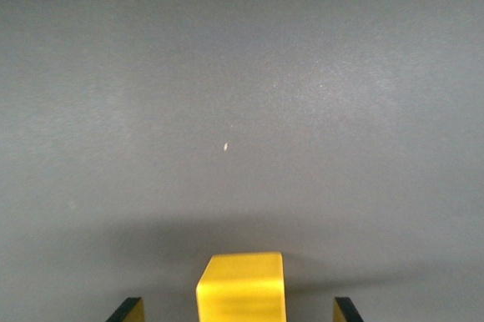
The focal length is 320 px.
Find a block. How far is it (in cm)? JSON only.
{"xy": [241, 319], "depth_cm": 17.9}
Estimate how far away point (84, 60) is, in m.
0.216
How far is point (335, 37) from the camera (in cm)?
20.8
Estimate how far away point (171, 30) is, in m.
0.212
